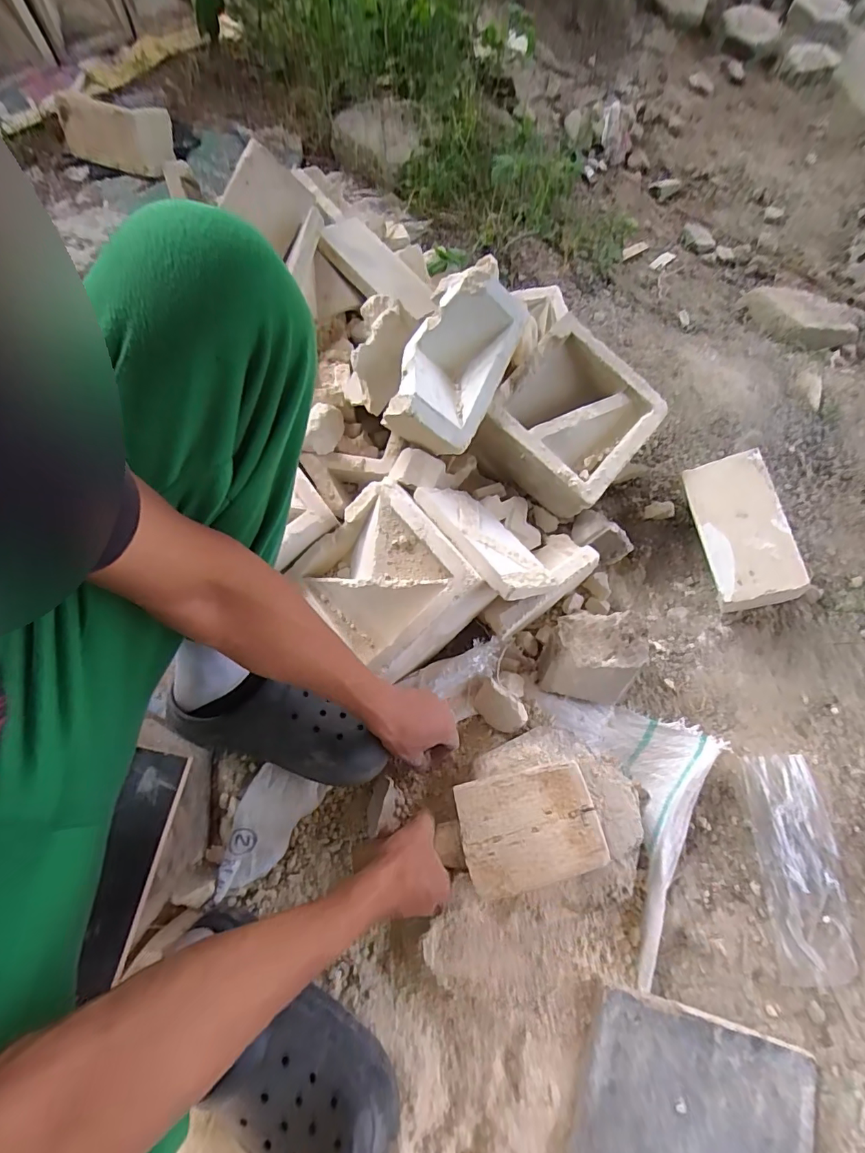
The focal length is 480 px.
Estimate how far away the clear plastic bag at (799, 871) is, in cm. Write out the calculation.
Opposite edges: (777, 755), (824, 989)
Actual size ~ 28.7 cm
Size in pixels = sqrt((824 - 777)**2 + (989 - 755)**2) = 239 px
Depth = focal length * actual size / size in pixels = 480 * 28.7 / 239 = 57.6 cm
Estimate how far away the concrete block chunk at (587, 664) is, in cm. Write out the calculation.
Opposite edges: (539, 659), (648, 659)
Actual size ~ 14.0 cm
Size in pixels = 648 - 539 = 109 px
Depth = focal length * actual size / size in pixels = 480 * 14.0 / 109 = 61.7 cm
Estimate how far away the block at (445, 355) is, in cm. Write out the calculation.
Opposite edges: (495, 261), (410, 443)
Actual size ~ 25.9 cm
Size in pixels = sqrt((495 - 410)**2 + (443 - 261)**2) = 201 px
Depth = focal length * actual size / size in pixels = 480 * 25.9 / 201 = 61.9 cm
